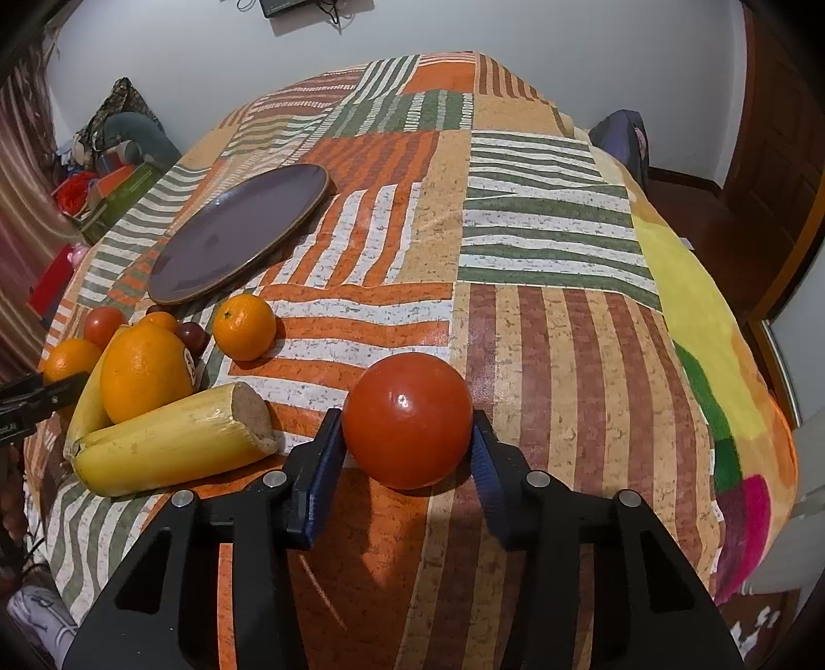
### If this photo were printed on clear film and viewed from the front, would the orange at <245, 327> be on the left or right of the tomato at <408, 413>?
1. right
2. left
2

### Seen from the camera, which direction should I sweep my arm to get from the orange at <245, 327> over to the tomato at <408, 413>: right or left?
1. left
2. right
2

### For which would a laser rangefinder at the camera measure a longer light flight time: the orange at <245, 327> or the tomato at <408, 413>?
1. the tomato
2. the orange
2

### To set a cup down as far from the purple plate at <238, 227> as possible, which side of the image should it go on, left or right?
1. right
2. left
1

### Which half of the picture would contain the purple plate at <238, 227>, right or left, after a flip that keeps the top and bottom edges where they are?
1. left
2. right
2

